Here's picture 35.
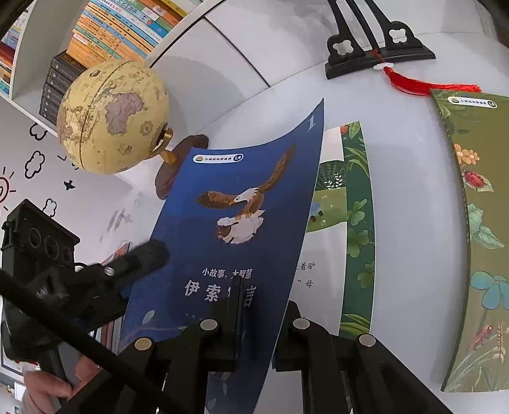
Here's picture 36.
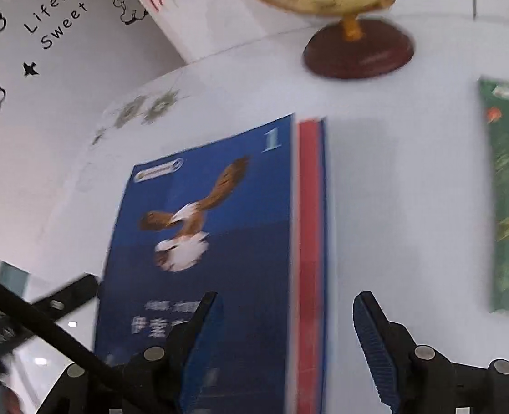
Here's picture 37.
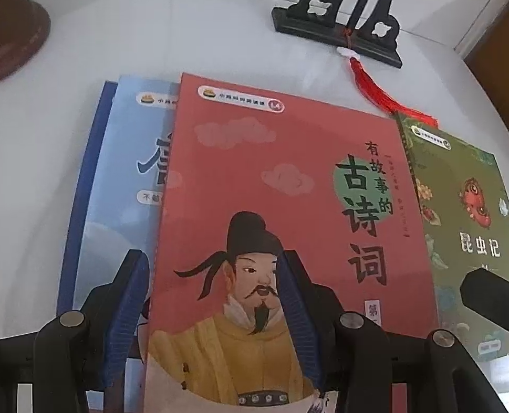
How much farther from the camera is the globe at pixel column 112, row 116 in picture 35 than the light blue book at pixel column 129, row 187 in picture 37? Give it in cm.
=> 5 cm.
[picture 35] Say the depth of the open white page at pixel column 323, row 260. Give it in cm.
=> 12 cm.
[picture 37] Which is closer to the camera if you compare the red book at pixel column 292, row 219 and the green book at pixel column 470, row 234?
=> The red book.
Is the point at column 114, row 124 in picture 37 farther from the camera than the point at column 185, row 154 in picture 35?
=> No.
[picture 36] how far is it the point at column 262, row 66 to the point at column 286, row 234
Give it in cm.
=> 30 cm.
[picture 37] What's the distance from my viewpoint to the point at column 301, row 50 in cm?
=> 28 cm.
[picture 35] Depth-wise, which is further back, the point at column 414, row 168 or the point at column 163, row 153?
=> The point at column 163, row 153.
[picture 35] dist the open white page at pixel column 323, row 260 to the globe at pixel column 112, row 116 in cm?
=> 27 cm.
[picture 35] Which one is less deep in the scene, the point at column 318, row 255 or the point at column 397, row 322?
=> The point at column 397, row 322.
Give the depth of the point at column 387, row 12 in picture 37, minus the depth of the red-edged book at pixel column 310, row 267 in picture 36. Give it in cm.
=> 12 cm.
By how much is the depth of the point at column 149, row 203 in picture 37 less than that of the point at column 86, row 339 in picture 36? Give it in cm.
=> 11 cm.
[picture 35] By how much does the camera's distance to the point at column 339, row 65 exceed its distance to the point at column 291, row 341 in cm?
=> 15 cm.
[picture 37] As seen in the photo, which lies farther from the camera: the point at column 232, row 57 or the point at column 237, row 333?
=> The point at column 232, row 57.
